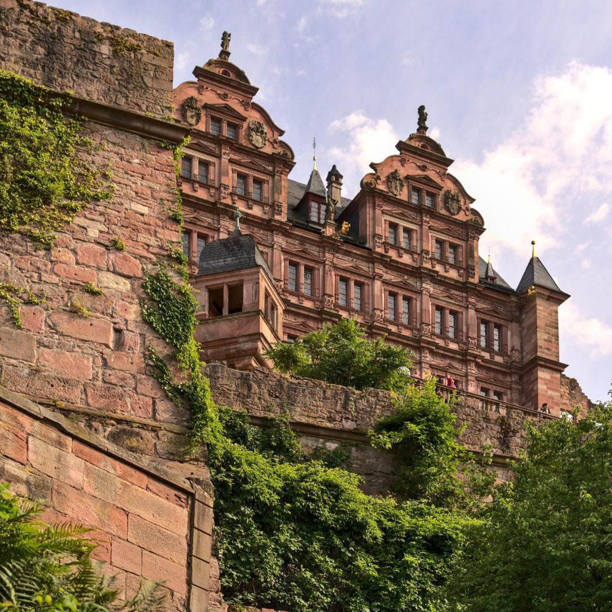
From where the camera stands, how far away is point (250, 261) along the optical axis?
3591cm

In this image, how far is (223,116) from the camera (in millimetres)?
48693

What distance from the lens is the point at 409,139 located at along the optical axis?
55199 mm

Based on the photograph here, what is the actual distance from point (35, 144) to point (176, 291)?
102 inches

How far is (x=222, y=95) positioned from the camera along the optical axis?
49.1m

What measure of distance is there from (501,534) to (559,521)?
903 millimetres

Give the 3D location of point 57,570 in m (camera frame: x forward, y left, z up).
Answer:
(10.82, 1.95, -2.07)

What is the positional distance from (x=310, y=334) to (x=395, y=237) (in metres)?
18.2

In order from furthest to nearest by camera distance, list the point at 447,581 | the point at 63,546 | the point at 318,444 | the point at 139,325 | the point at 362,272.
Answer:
the point at 362,272, the point at 318,444, the point at 447,581, the point at 139,325, the point at 63,546

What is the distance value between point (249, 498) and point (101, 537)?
8490 mm

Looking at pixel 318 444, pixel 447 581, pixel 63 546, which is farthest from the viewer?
pixel 318 444

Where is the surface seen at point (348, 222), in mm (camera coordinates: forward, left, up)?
(52912, -1624, 3214)

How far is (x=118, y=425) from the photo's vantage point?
52.5ft

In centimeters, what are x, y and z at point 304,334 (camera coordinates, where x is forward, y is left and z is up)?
(4744, 5, -98)

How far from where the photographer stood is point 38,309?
16.2 m

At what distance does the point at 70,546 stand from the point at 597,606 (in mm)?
8185

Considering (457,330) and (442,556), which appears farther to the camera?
(457,330)

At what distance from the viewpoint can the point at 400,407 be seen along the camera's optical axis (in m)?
26.2

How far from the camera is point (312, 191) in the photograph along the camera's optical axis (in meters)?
52.1

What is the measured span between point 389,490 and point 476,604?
6955mm

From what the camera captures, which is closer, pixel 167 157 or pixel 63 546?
pixel 63 546

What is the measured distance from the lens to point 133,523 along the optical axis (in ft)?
45.0

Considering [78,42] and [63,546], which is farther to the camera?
[78,42]
